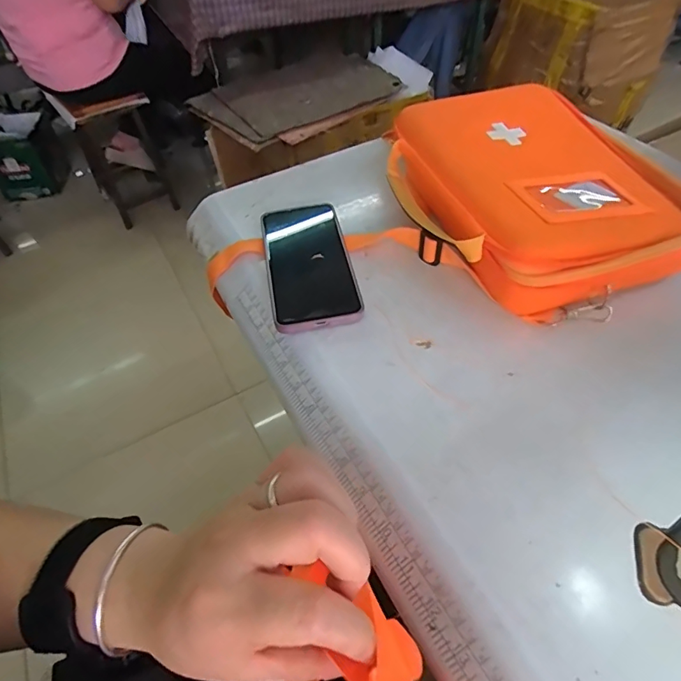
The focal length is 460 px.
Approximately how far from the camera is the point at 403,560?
0.283 m

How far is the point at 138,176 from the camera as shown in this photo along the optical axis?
6.806 feet

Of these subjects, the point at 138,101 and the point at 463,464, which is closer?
the point at 463,464

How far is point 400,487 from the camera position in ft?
0.981

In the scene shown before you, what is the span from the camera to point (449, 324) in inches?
15.16

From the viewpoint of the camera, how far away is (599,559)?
10.30 inches

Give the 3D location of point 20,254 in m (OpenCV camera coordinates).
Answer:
(-1.369, -0.369, 1.969)

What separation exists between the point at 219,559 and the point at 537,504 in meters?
0.199

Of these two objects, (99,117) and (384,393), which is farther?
(99,117)

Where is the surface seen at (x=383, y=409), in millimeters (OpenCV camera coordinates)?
(31, 50, 333)

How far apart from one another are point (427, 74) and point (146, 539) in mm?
1642

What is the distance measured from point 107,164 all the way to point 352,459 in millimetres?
2059

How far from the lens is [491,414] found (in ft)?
1.056

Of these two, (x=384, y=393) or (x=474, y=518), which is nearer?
(x=474, y=518)

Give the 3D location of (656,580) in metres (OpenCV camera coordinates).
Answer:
(0.174, 0.132, 0.254)

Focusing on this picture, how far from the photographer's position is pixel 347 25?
1.575m

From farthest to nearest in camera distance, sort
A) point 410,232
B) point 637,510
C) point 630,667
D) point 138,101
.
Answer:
point 138,101 > point 410,232 > point 637,510 > point 630,667

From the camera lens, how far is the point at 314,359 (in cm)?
37.1

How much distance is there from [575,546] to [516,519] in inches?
1.34

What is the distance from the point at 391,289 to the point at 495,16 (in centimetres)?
196.8

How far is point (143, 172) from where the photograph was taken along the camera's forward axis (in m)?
2.066

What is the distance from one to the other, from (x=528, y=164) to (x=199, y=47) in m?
1.211

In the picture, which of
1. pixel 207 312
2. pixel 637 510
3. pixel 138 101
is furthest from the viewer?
pixel 138 101
